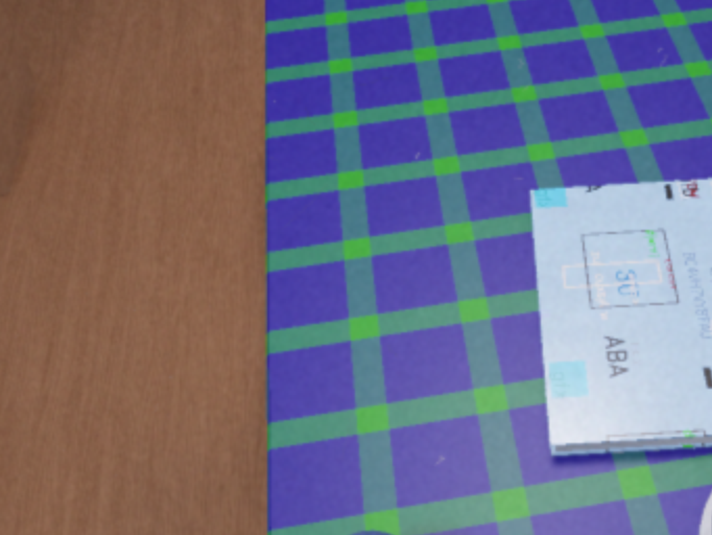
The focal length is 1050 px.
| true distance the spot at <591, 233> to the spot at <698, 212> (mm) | 59 |
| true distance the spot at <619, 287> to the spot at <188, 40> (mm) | 1418 |
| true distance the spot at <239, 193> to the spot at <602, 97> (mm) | 954 |
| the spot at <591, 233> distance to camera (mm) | 546 |
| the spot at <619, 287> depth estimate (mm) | 518 |
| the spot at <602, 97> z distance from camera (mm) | 635 |
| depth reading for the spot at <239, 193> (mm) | 1535 |
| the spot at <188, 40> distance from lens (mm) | 1818 |
